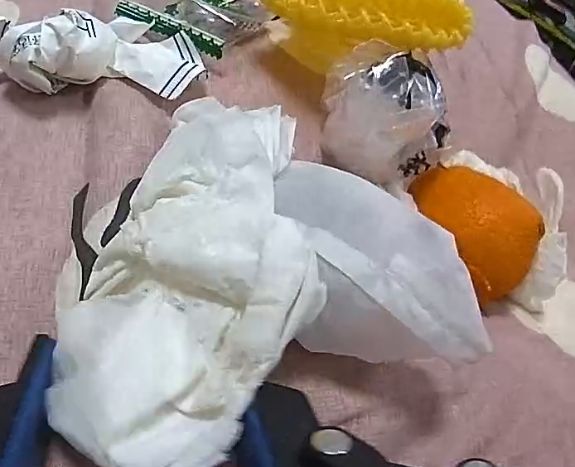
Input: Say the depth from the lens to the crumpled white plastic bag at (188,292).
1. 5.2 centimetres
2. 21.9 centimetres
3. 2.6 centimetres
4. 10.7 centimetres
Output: 4
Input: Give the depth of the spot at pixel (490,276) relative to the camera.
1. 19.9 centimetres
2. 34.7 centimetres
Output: 1
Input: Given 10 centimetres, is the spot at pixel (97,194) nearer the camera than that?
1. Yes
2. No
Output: 2
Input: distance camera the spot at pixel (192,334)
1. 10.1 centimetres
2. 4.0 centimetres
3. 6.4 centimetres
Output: 1
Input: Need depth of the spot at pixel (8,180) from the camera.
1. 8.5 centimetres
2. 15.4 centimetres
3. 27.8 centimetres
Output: 2
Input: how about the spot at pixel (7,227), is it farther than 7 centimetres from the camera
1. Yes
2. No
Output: 1
